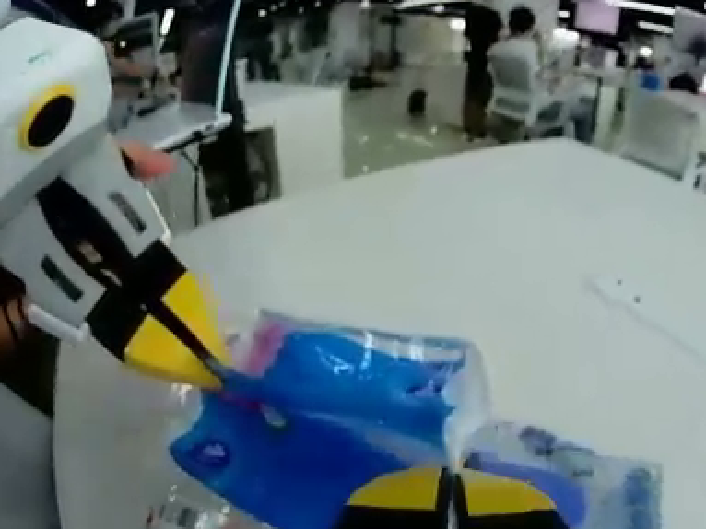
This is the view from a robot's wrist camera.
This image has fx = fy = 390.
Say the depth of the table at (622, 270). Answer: 39.5 centimeters
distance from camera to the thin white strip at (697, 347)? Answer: 26.9 centimeters
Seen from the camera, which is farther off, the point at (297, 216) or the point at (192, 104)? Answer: the point at (192, 104)
